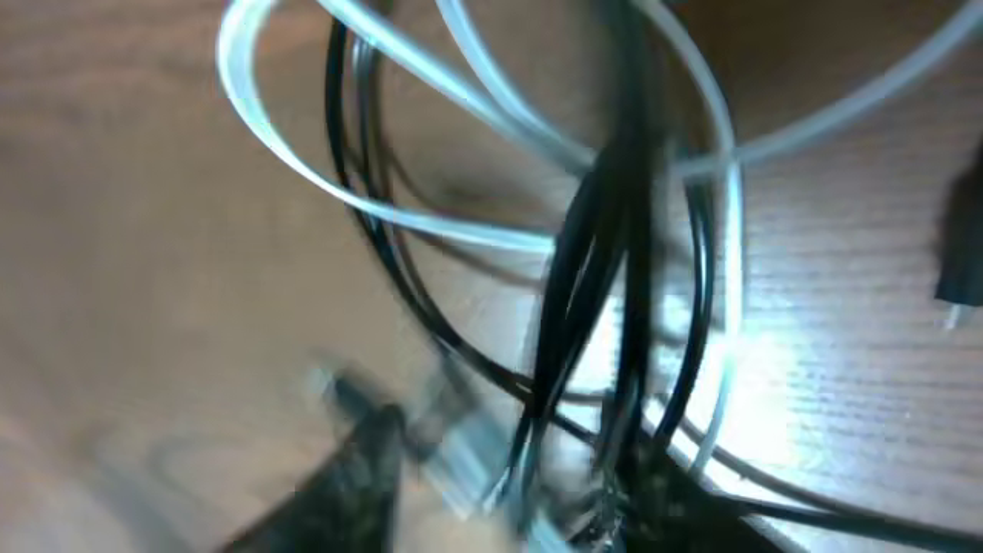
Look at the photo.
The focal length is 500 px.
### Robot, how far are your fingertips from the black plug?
0.116 m

